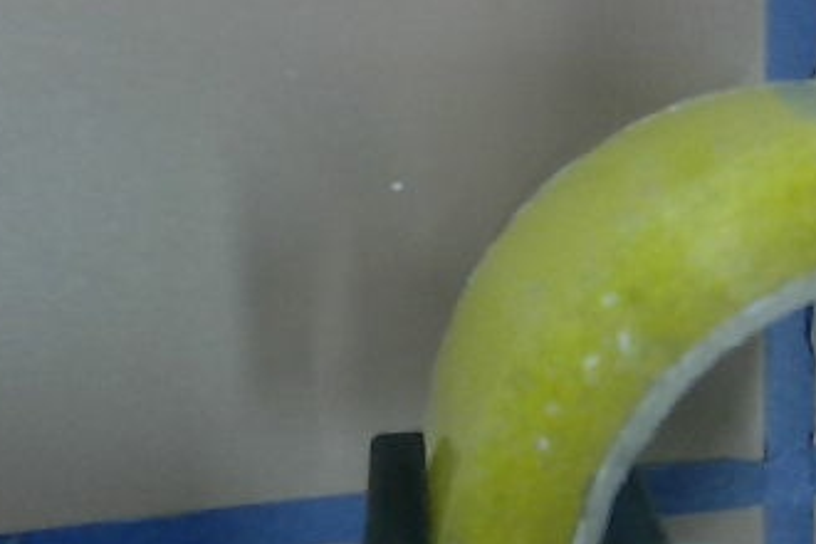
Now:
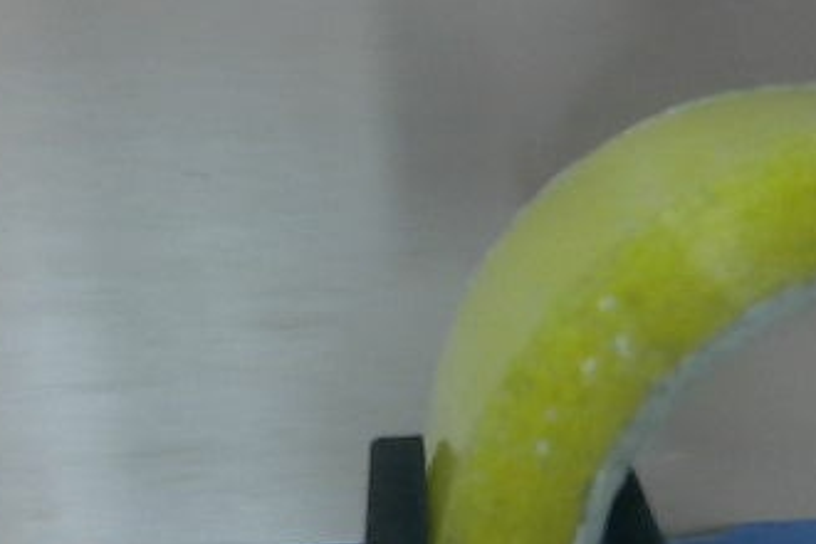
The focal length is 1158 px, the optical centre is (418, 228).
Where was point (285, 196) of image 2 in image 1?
out of view
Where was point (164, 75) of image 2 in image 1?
out of view
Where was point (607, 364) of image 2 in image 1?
moved
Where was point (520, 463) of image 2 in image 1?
moved
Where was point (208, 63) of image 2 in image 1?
out of view
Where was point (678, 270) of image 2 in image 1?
moved
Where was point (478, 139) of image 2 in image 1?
out of view
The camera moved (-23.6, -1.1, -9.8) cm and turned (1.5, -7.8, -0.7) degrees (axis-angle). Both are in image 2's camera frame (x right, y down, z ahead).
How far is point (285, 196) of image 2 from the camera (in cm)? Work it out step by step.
Match in image 1: out of view, so can't triangulate
Depth by eye: about 27.6 cm
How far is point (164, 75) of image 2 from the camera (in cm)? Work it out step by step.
Match in image 1: out of view, so can't triangulate
Depth by eye: about 27.1 cm
